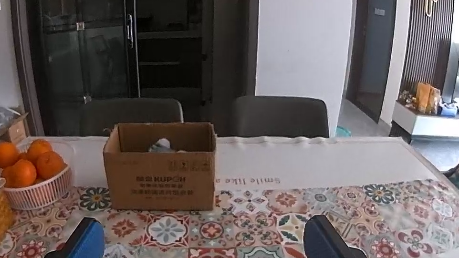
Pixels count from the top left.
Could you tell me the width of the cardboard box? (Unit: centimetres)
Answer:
Approx. 23.0 cm.
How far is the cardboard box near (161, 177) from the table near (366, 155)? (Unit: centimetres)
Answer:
Approx. 68.2 cm.
